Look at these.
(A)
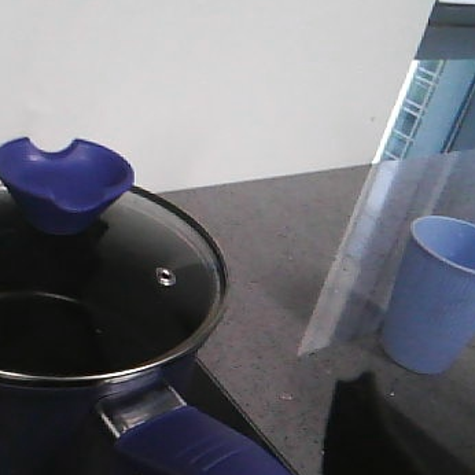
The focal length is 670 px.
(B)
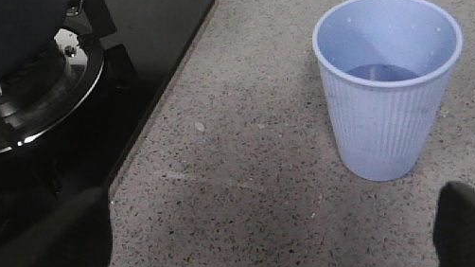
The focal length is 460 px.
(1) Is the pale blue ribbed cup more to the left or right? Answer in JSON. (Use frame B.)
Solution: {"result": "right"}
